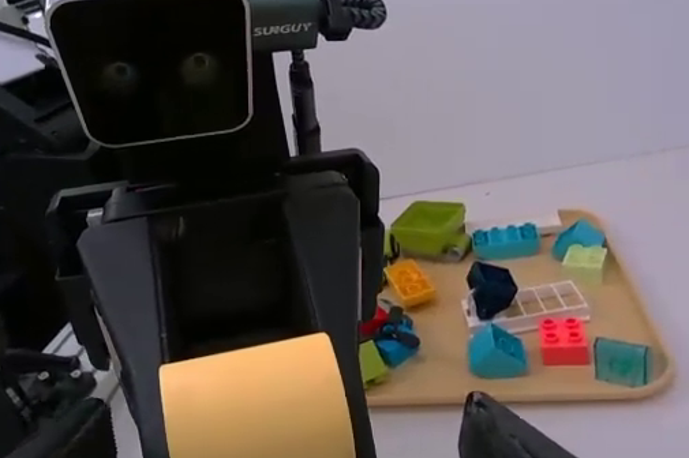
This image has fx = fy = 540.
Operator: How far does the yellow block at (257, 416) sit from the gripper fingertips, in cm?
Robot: 0.7
